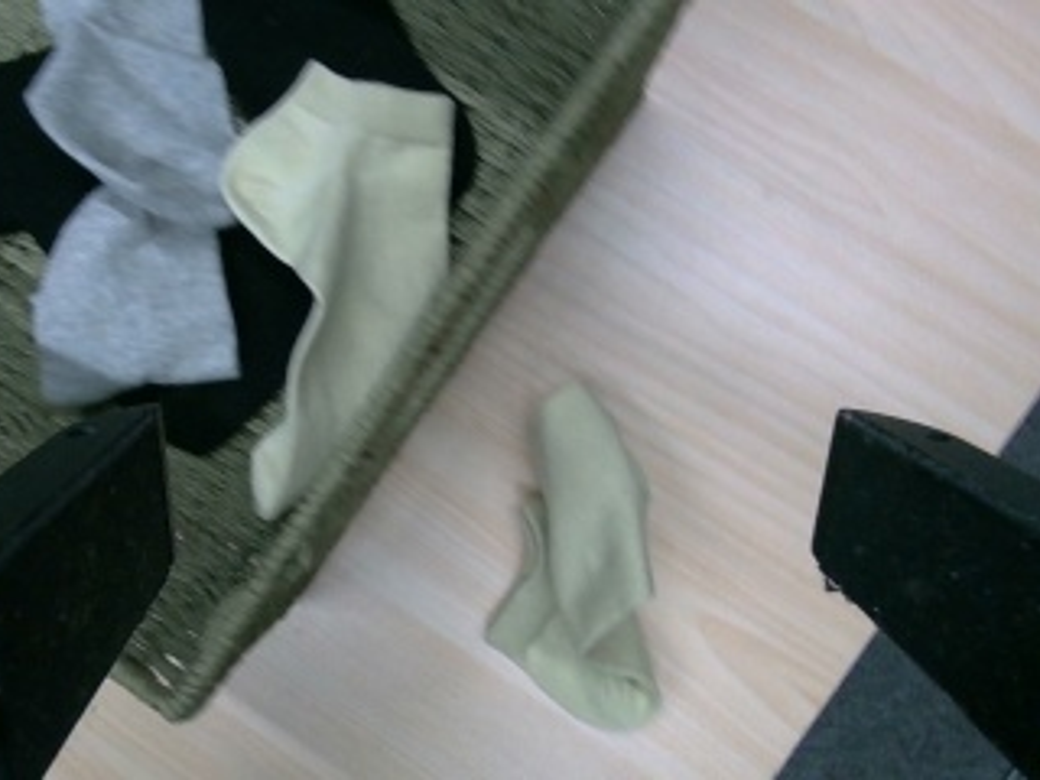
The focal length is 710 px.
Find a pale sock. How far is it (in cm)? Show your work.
Pixel: (563, 625)
Edge pixels: (556, 395), (576, 717)
Span in pixels = √((576 − 556)² + (717 − 395)²) = 323 px
Physical span ≈ 13.1 cm
Distance = focal length × physical span ÷ span in pixels = 710 × 13.1 ÷ 323 = 28.8 cm
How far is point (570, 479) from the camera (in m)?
0.284
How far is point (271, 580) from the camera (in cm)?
17.6
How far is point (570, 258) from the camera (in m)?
0.286
